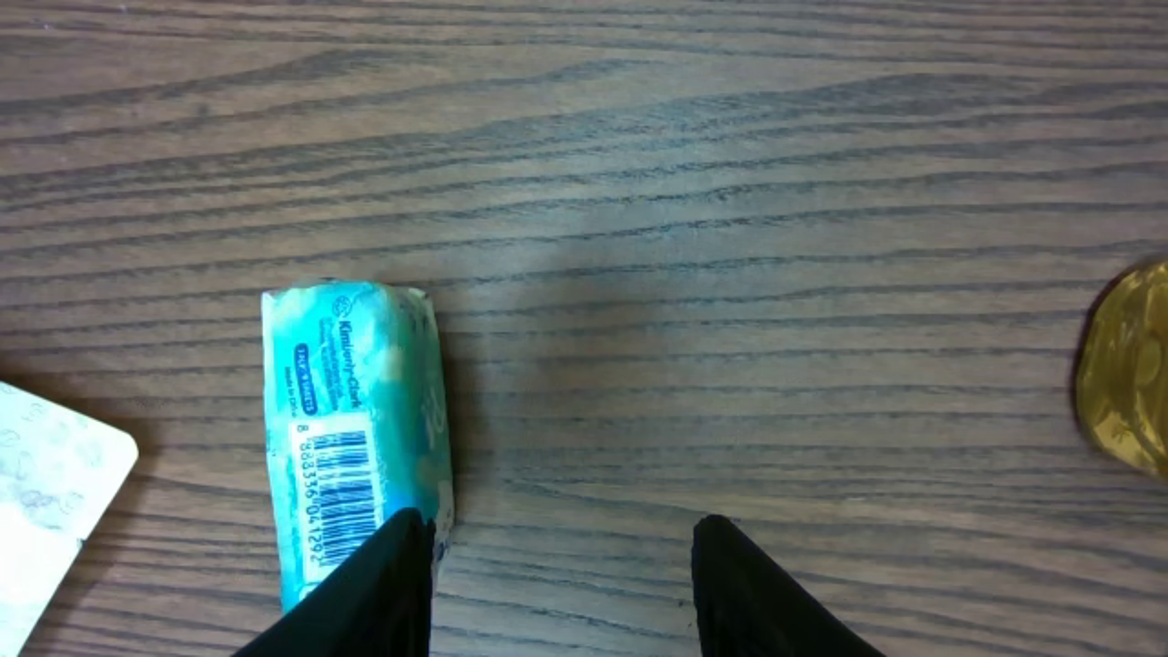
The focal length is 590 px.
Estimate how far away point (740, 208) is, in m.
0.164
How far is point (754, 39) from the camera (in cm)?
16.2
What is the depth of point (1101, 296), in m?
0.161
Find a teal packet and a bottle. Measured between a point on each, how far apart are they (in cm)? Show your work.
Teal packet: pixel (354, 393), depth ≈ 11.8 cm
Bottle: pixel (1121, 382), depth ≈ 14.9 cm
Difference across the image ≈ 18.3 cm
Depth difference = 14.9 - 11.8 = 3.1 cm
Total distance = √(difference across the image² + depth difference²) = √(18.3² + 3.1²) = 18.6 cm
